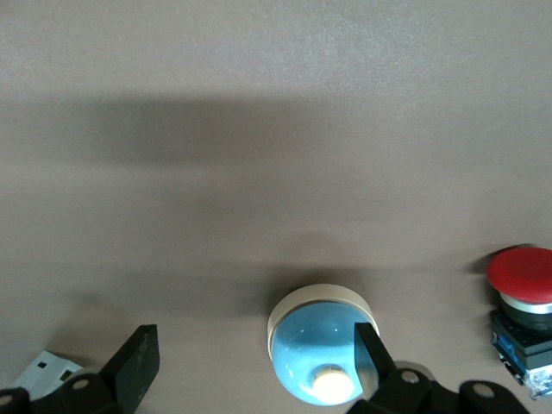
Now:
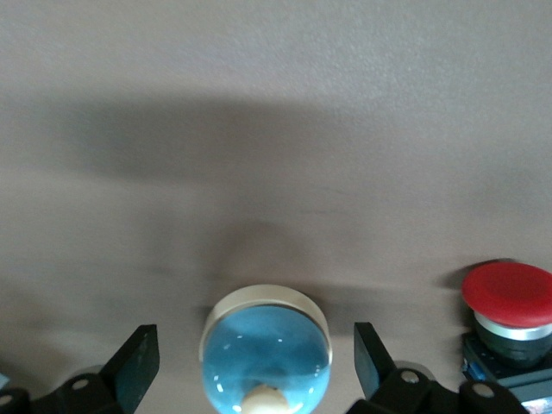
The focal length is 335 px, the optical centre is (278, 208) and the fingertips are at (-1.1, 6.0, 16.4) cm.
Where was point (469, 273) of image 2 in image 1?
[493, 259]
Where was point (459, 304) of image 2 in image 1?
[485, 286]
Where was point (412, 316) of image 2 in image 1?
[445, 299]
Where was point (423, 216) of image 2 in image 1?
[448, 214]
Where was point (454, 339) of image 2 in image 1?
[483, 316]
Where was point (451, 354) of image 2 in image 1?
[482, 329]
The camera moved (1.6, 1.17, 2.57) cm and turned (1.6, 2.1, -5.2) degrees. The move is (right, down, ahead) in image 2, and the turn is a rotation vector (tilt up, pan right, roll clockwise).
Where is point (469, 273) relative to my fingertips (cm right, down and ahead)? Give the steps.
Match in image 1: (493, 259)
Lens distortion: small
With the camera's turn undone = (493, 259) rotated by (-1.6, -2.1, 5.2) degrees = (471, 286)
Disparity in y = 286 - 273 = 13 px
Pixels from centre = 286 - 208 = 78 px
Depth = (focal length * move down - pixels from centre * move ahead) / disparity = (335 * 1.17 - 78 * 2.57) / 13 = (391.95 - 200.46) / 13 = 191.49 / 13 = 14.7 cm
Right of the camera: about 8.5 cm
Down from the camera: about 2.9 cm
Offset = (right, down, depth) - fingertips = (8.5, 2.9, 14.7) - (-1.1, 6.0, 16.4) = (9.6, -3.1, -1.7) cm
If I closed now, would that point be between the fingertips? no
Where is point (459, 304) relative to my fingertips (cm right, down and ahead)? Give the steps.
Match in image 1: (485, 286)
Lens distortion: small
With the camera's turn undone = (485, 286) rotated by (-1.6, -2.1, 5.2) degrees = (462, 312)
Disparity in y = 312 - 304 = 8 px, too small to triangulate
Depth: about 15.7 cm
Right of the camera = (x - centre x) * depth / focal length = (459 - 278) * 15.7 / 335 = 8.5 cm
Down from the camera = (y - centre y) * depth / focal length = (304 - 208) * 15.7 / 335 = 4.5 cm
Offset = (right, down, depth) - fingertips = (8.5, 4.5, 15.7) - (-1.1, 6.0, 16.4) = (9.6, -1.5, -0.7) cm
If I closed now, would that point be between the fingertips? no
